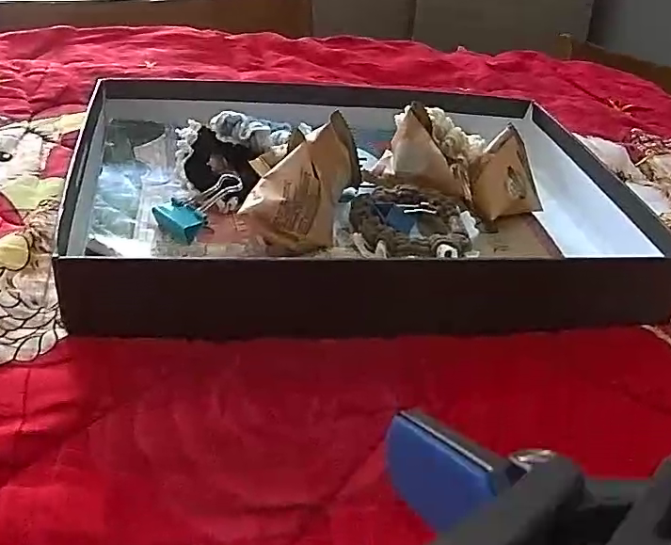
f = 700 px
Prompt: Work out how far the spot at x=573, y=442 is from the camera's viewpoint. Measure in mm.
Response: 276

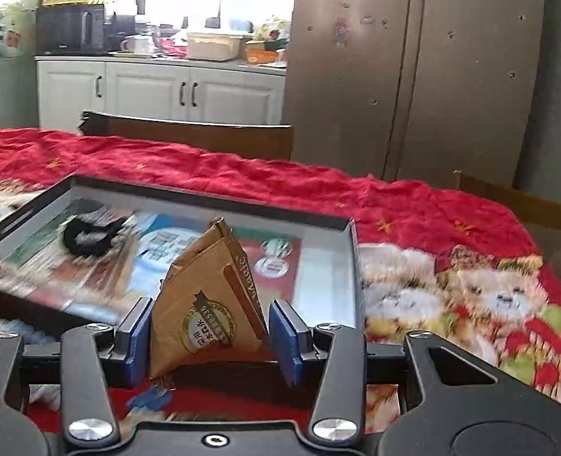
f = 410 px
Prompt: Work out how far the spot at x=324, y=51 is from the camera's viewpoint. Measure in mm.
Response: 1309

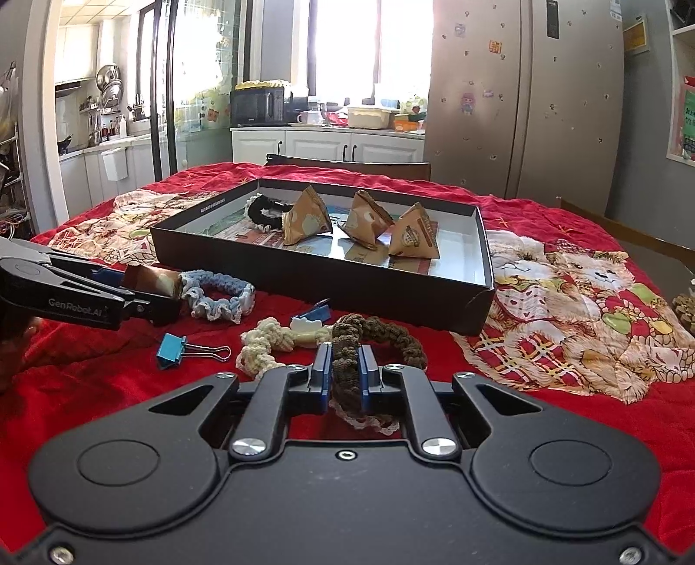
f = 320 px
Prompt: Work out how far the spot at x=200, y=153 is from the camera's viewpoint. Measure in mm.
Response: 1955

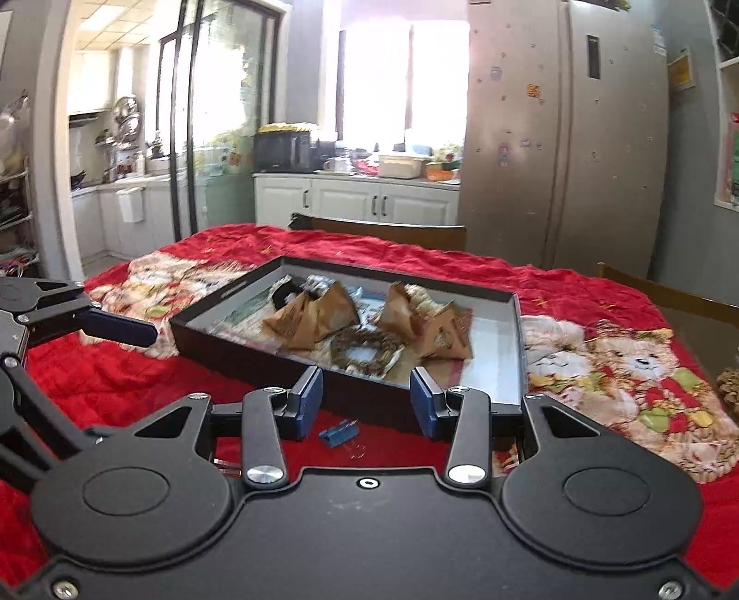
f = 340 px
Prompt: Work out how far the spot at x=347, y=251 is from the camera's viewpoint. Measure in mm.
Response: 603

